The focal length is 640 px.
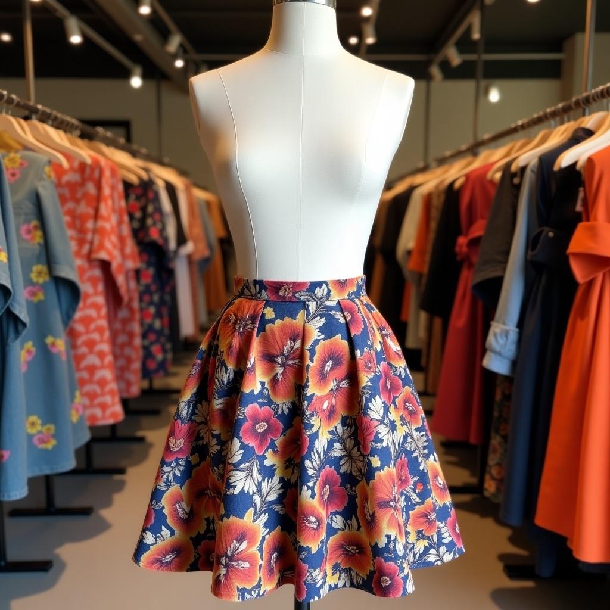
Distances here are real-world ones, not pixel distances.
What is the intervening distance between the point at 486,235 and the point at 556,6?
4231 millimetres

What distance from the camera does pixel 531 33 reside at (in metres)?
5.88

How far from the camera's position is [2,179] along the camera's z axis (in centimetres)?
160

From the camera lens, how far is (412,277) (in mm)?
3102

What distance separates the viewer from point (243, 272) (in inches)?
43.7

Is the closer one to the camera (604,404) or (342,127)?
(342,127)

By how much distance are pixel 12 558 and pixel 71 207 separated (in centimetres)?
121

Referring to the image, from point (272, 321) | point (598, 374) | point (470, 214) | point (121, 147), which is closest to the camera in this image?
point (272, 321)

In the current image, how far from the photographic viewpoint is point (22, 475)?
5.73ft

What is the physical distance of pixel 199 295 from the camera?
416 cm

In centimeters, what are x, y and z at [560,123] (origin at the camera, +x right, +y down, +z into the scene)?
(86, -61, 216)

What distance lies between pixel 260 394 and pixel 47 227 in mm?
1204

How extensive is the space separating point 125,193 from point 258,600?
6.10 feet

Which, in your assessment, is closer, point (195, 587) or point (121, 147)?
point (195, 587)

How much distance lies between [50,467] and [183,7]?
14.5 ft

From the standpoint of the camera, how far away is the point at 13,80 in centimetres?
646

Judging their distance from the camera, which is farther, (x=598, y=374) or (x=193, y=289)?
(x=193, y=289)

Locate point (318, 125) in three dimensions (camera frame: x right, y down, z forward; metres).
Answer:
(0.02, -0.29, 1.04)

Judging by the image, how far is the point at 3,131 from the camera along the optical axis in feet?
6.54

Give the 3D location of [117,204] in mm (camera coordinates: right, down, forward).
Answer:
(-737, -393, 2525)

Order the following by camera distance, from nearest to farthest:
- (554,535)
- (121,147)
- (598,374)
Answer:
(598,374), (554,535), (121,147)

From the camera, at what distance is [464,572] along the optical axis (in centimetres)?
201

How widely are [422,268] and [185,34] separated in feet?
13.9
